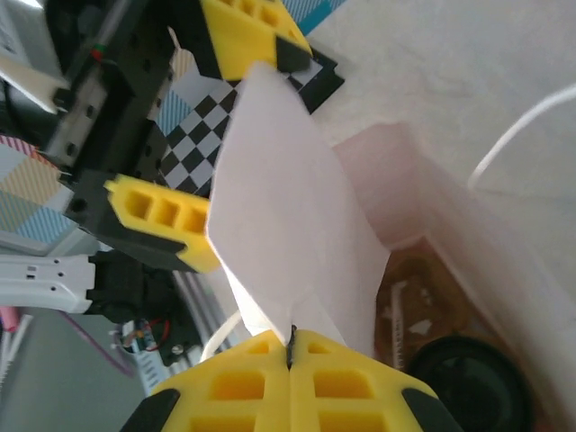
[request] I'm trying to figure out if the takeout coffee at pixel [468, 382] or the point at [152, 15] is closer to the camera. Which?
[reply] The point at [152, 15].
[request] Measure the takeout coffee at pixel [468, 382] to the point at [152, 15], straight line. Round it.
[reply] 13 inches.
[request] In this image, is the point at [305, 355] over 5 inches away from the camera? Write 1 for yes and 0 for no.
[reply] 0
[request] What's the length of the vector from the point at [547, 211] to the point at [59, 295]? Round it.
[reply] 22 inches.
